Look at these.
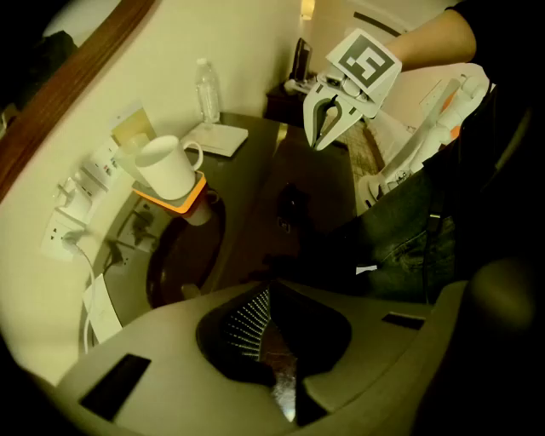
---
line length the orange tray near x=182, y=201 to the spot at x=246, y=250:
15 cm
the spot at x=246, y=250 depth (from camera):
21 cm
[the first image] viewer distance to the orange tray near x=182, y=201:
22 cm
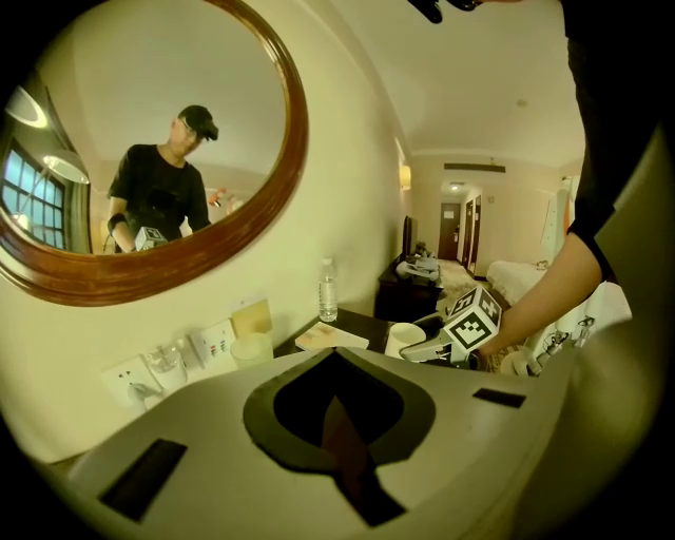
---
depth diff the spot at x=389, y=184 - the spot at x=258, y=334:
112 cm
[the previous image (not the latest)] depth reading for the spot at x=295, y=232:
24 cm
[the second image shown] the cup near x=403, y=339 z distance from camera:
34 cm
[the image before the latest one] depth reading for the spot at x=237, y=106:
57 cm
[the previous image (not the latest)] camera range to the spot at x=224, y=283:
19 cm
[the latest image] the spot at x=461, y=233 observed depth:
364 cm
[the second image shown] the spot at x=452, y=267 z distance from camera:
404 cm
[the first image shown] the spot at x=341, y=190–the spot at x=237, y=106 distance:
70 cm
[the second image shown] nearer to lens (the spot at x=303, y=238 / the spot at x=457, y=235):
The spot at x=303, y=238
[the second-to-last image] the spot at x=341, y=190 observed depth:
30 cm
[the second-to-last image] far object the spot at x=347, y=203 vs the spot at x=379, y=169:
The spot at x=379, y=169
